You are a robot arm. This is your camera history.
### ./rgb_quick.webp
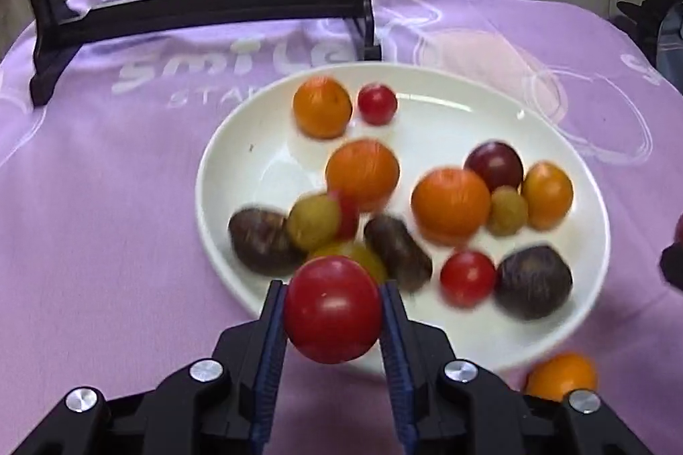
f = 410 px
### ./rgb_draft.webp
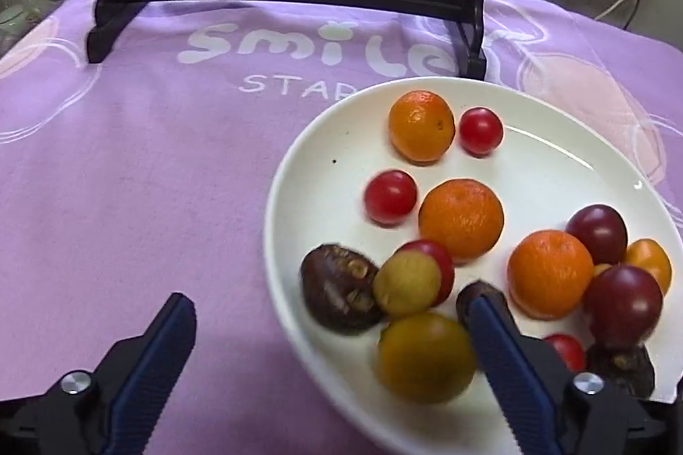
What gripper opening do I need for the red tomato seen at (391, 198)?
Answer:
31 mm.
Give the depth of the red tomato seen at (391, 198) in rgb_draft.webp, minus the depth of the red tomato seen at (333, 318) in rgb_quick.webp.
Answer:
108 mm.
